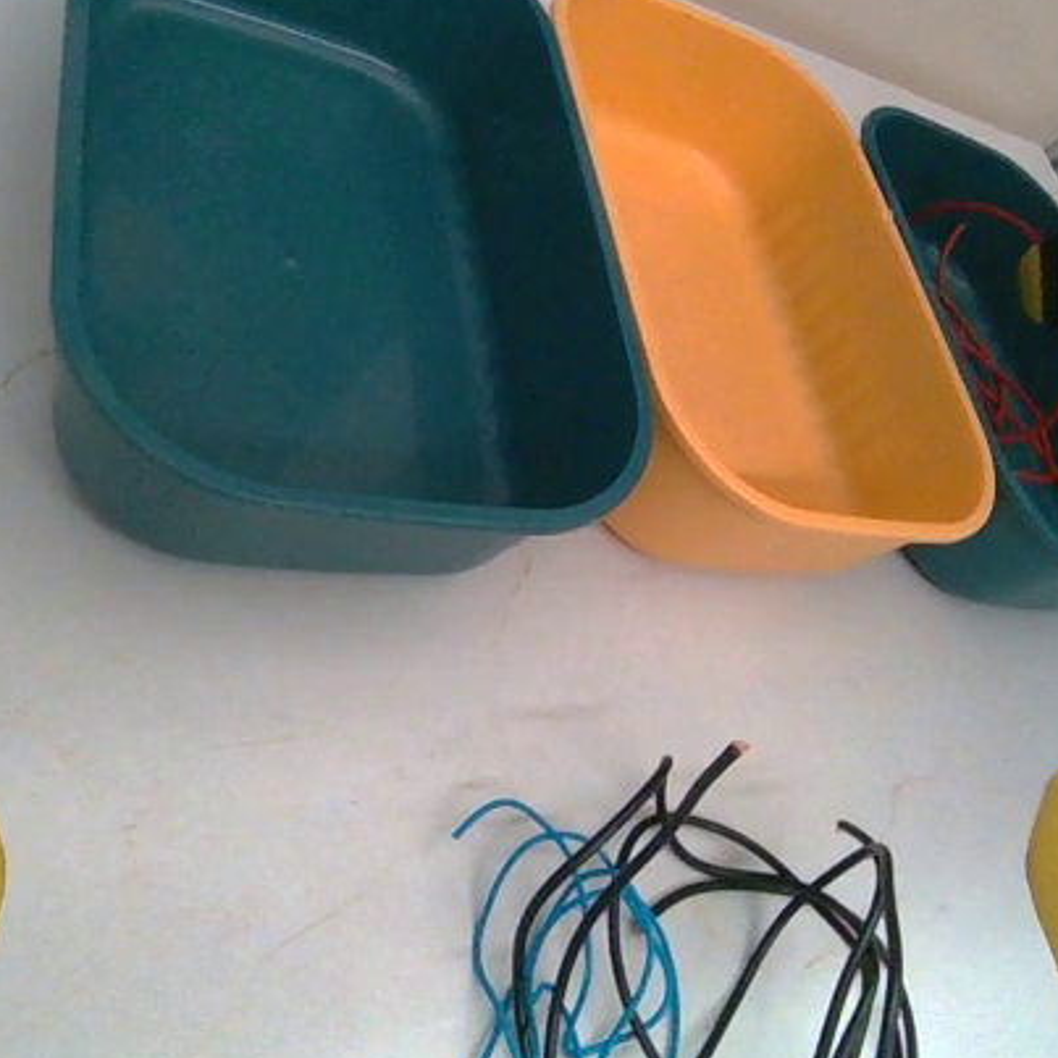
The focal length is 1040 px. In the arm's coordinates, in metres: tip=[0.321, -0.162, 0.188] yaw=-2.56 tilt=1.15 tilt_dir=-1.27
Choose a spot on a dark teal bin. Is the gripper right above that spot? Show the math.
Dark teal bin: at (345, 337)
Spot straight below the gripper: (88, 1020)
Offset right in the image ≈ 0.037 m
Offset up in the image ≈ 0.196 m
Image right, in the arm's axes = (cos(yaw), sin(yaw)) = (cos(-2.56), sin(-2.56)) = (-0.836, -0.549)
Image up, in the arm's axes = (-sin(yaw), cos(yaw)) = (0.549, -0.836)
Move = offset right × image right + offset up × image up = 0.037 × (-0.836, -0.549) + 0.196 × (0.549, -0.836) = (0.077, -0.184) m
New position = tip + move = (0.321, -0.162) + (0.077, -0.184) = (0.398, -0.346) m
Length of the move = √(0.077² + (-0.184)²) = 0.199 m
Lined up (within 0.02 m)? 0.199 ≥ 0.02, so no
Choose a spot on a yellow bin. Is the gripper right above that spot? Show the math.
Yellow bin: at (823, 444)
Spot straight below the gripper: (88, 1020)
Offset right in the image ≈ 0.248 m
Offset up in the image ≈ 0.225 m
Image right, in the arm's axes = (cos(yaw), sin(yaw)) = (cos(-2.56), sin(-2.56)) = (-0.836, -0.549)
Image up, in the arm's axes = (-sin(yaw), cos(yaw)) = (0.549, -0.836)
Move = offset right × image right + offset up × image up = 0.248 × (-0.836, -0.549) + 0.225 × (0.549, -0.836) = (-0.084, -0.324) m
New position = tip + move = (0.321, -0.162) + (-0.084, -0.324) = (0.237, -0.486) m
Length of the move = √((-0.084)² + (-0.324)²) = 0.335 m
Lined up (within 0.02 m)? 0.335 ≥ 0.02, so no
